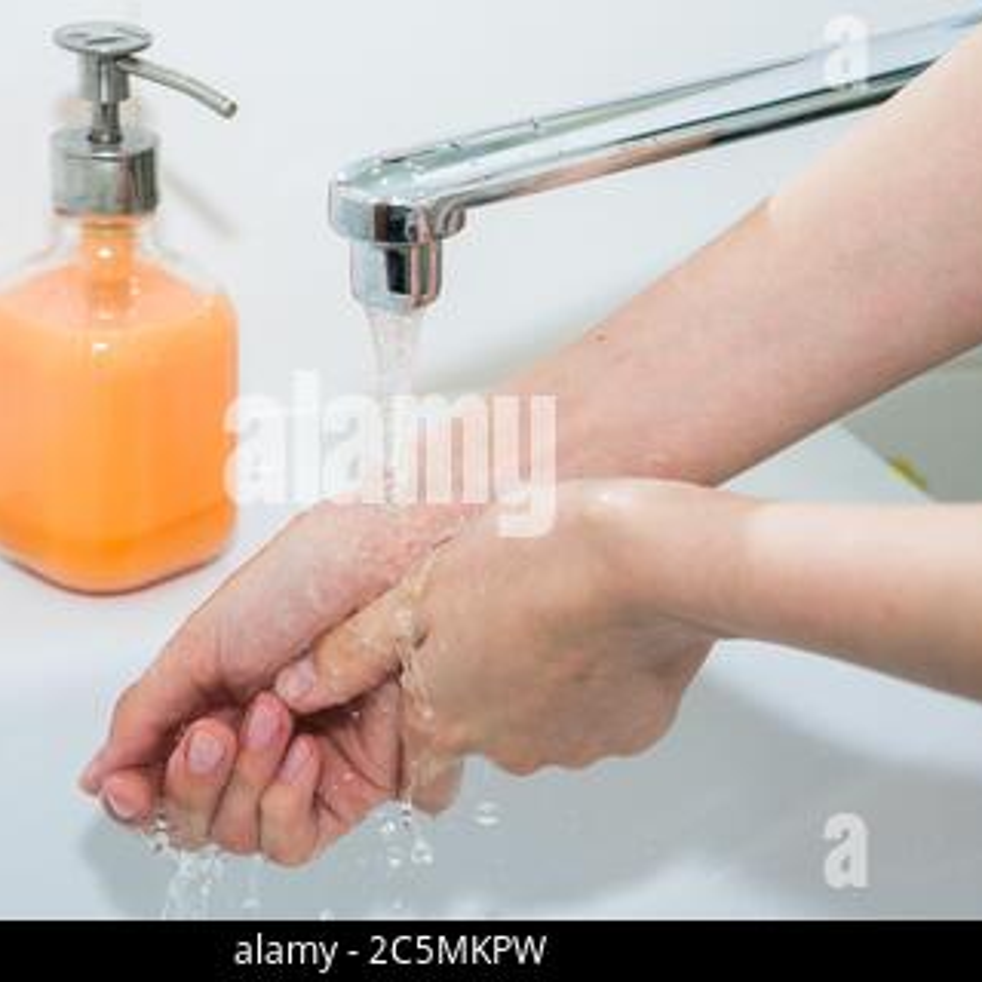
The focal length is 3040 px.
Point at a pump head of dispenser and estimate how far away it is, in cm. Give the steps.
Position in the image: (105, 139)
Opposite edges: (102, 213), (130, 26)
Apparent span = √((130 − 102)² + (213 − 26)²) = 189 px
True span ≈ 5.5 cm
Depth = focal length × true span / apparent span = 3040 × 5.5 / 189 = 88.5 cm
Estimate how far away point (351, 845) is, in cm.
96.1
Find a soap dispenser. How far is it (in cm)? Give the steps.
Position in the image: (108, 360)
Opposite edges: (102, 587), (108, 23)
Apparent span = √((108 − 102)² + (587 − 23)²) = 564 px
True span ≈ 17.1 cm
Depth = focal length × true span / apparent span = 3040 × 17.1 / 564 = 92.2 cm
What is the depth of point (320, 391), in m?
1.03
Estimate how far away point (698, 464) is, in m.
0.88
